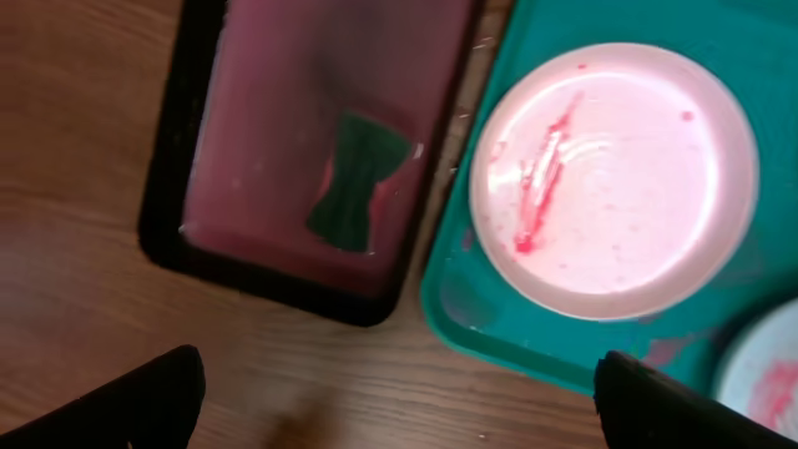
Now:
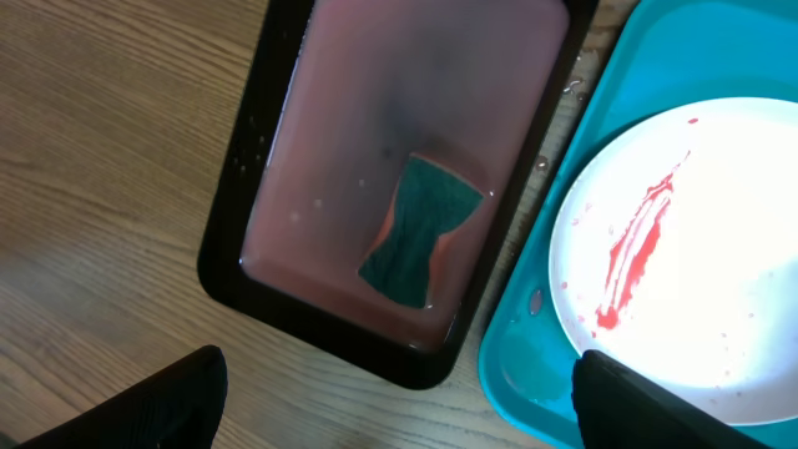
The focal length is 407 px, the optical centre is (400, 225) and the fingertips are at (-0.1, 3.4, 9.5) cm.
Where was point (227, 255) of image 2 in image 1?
[168, 225]
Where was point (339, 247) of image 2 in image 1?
[283, 207]
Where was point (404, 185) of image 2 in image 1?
[341, 139]
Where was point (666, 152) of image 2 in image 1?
[562, 93]
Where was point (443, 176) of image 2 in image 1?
[375, 128]
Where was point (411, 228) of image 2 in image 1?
[349, 179]
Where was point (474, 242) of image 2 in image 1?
[408, 188]
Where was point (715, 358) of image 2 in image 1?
[609, 267]
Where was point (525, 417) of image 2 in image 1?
[468, 344]
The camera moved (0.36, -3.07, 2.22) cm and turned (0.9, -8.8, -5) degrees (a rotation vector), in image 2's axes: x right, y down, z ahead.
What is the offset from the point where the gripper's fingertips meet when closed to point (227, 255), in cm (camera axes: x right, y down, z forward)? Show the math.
Same point in image 1: (168, 225)
Lens distortion: small
Corrected for the turn = (168, 225) rotated by (-0.9, 8.8, 5) degrees = (245, 215)
Shift in y = 215 - 255 = -40 px
Pixels from centre = 215 - 225 = -10 px
Depth = (focal length × move down - pixels from centre × move ahead) / shift = (407 × (-3.07) - (-10) × 2.22) / (-40) = (-1249.49 - (-22.2)) / (-40) = -1227.29 / (-40) = 30.7 cm
Right of the camera = (x - centre x) × depth / focal length = (227 - 400) × 30.7 / 407 = -13.0 cm
Down from the camera = (y - centre y) × depth / focal length = (255 - 225) × 30.7 / 407 = 2.3 cm
From the fingertips = (right, down, depth) - fingertips = (-13.0, 2.3, 30.7) - (-0.1, 3.4, 9.5) = (-12.9, -1.1, 21.2) cm
Is that point where the fingertips would close? no
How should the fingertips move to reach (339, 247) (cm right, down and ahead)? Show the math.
Same point in image 1: (283, 207)
Lens distortion: small
Corrected for the turn = (283, 207) rotated by (-0.9, 8.8, 5) degrees = (350, 207)
Shift in y = 207 - 247 = -40 px
Pixels from centre = 207 - 225 = -18 px
Depth = (focal length × move down - pixels from centre × move ahead) / shift = (407 × (-3.07) - (-18) × 2.22) / (-40) = (-1249.49 - (-39.96)) / (-40) = -1209.53 / (-40) = 30.2 cm
Right of the camera = (x - centre x) × depth / focal length = (339 - 400) × 30.2 / 407 = -4.5 cm
Down from the camera = (y - centre y) × depth / focal length = (247 - 225) × 30.2 / 407 = 1.6 cm
From the fingertips = (right, down, depth) - fingertips = (-4.5, 1.6, 30.2) - (-0.1, 3.4, 9.5) = (-4.4, -1.8, 20.7) cm
Is that point where the fingertips would close? no
